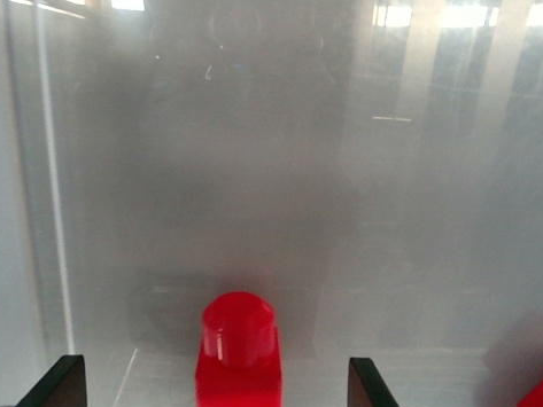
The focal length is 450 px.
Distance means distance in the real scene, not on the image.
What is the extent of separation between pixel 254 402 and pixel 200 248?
0.061m

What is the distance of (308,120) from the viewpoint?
0.522ft

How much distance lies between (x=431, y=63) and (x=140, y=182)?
4.35 inches

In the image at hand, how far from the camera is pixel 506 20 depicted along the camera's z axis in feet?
0.494

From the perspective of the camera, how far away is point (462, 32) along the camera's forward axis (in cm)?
15.1

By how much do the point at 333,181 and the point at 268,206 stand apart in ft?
0.086

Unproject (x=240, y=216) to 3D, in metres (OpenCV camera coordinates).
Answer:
(-0.012, 0.005, 0.171)

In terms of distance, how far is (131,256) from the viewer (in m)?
0.175

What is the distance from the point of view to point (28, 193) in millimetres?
164

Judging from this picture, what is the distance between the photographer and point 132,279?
0.178 meters

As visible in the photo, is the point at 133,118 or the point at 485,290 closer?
the point at 133,118

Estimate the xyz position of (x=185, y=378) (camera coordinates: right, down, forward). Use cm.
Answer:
(-3.9, 7.9, 19.6)

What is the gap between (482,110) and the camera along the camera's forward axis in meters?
0.160

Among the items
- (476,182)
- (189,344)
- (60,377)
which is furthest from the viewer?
(189,344)

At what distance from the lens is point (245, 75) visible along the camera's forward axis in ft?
0.502

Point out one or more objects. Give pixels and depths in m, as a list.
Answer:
- red block [238, 377]: 0.154 m

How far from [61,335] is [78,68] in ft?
0.372

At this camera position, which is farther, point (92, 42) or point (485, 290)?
point (485, 290)
